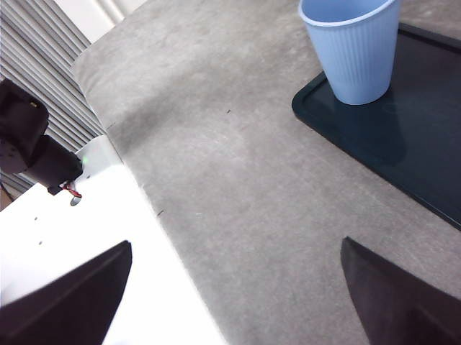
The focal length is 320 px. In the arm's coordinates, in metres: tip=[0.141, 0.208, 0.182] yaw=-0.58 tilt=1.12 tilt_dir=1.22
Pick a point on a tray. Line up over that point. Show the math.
Tray: at (403, 137)
Spot straight below the gripper: (332, 343)
Offset right in the picture: about 0.098 m
Offset up in the picture: about 0.161 m
Picture right, in the arm's axes = (cos(yaw), sin(yaw)) = (cos(-0.58), sin(-0.58)) = (0.836, -0.548)
Picture up, in the arm's axes = (-sin(yaw), cos(yaw)) = (0.548, 0.836)
Move = offset right * picture right + offset up * picture up = 0.098 * (0.836, -0.548) + 0.161 * (0.548, 0.836) = (0.170, 0.081) m
Target = tip + move = (0.141, 0.208) + (0.170, 0.081) = (0.311, 0.289) m
Distance to move = sqrt(0.170^2 + 0.081^2) = 0.188 m
Lined up to begin with (within 0.02 m)? 0.188 >= 0.02, so no
